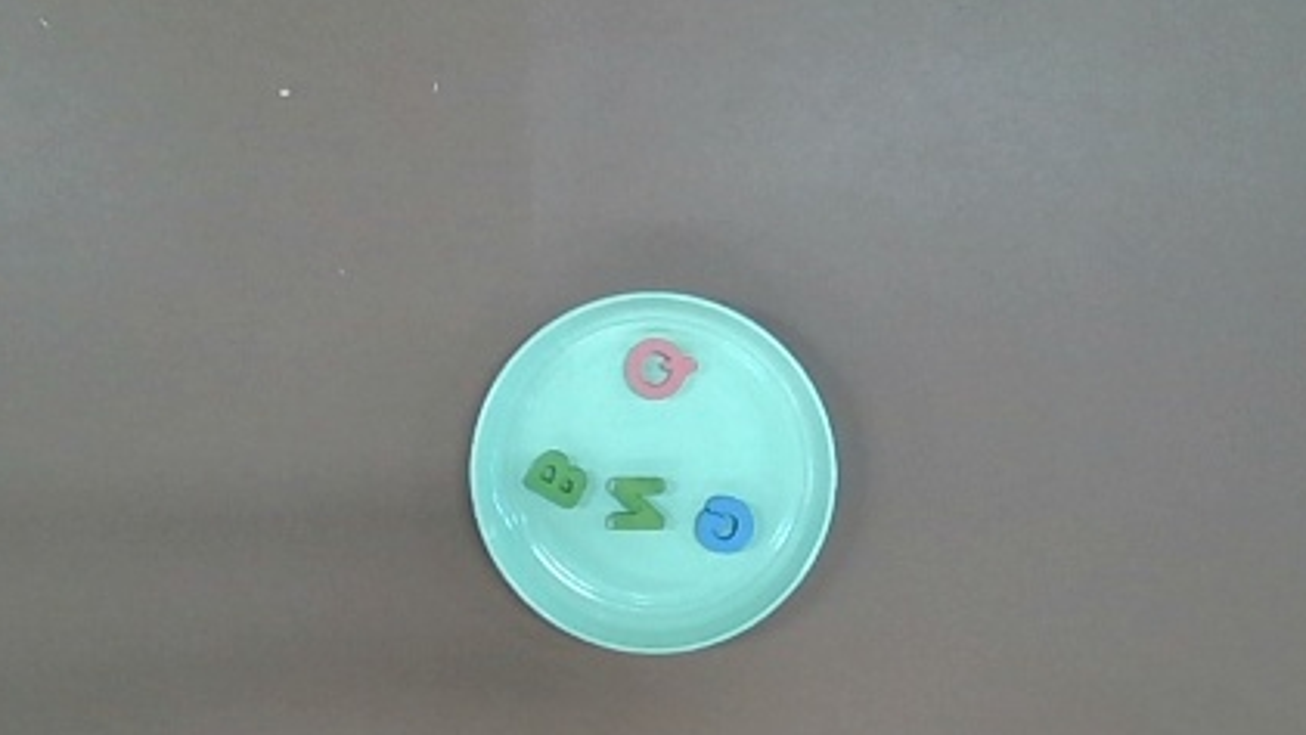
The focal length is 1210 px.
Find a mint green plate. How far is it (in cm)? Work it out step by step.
Position in the image: (649, 457)
Endpoints: (524, 344), (780, 600)
Apparent size = sqrt((780 - 524)^2 + (600 - 344)^2) = 362 px
Real size: about 19.8 cm
Distance = focal length * real size / apparent size = 1210 * 19.8 / 362 = 66.2 cm
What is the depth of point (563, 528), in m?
0.678
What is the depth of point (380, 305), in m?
0.662
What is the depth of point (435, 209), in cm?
65.0
